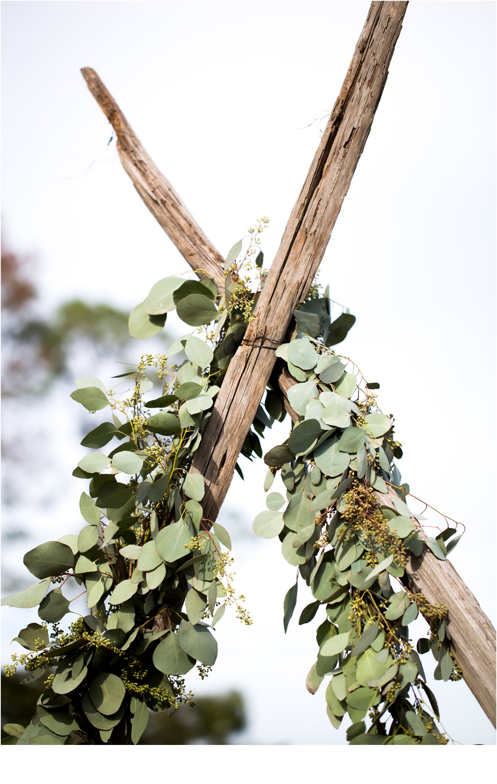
Give me the depth of the wooden pole seen at [456, 602]. Tell me briefly.
Answer: Roughly 654 mm.
Check whether the distance from the camera to the round green leaf seen at [49, 560] is below 1700 mm. Return a boolean.
Answer: True
How far off is the eucalyptus garland seen at [356, 551] from whoever took this picture? Answer in a sentence.
Answer: The camera is 681 mm from the eucalyptus garland seen at [356, 551].
Say the depth of the eucalyptus leaf seen at [289, 605]. Tell me briefly.
Answer: Around 720 mm.
